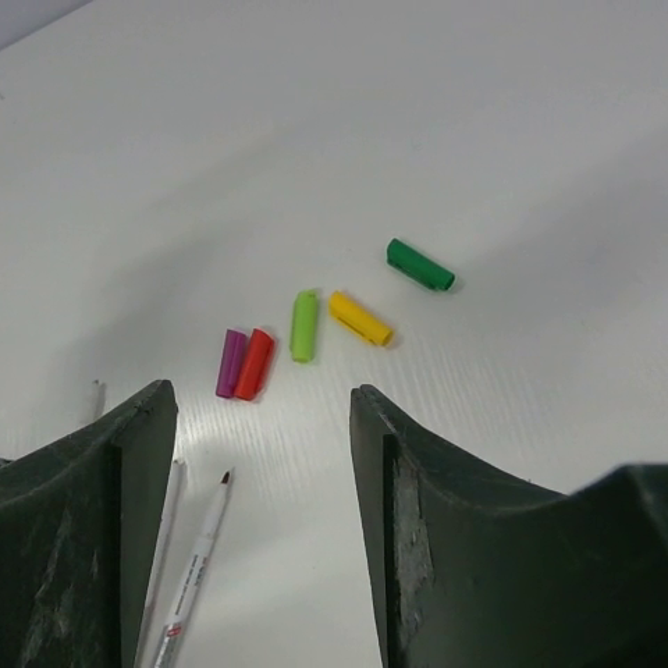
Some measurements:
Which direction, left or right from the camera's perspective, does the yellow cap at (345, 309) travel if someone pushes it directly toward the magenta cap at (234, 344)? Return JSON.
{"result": "left"}
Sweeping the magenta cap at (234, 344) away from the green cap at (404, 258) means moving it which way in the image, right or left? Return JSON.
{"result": "left"}
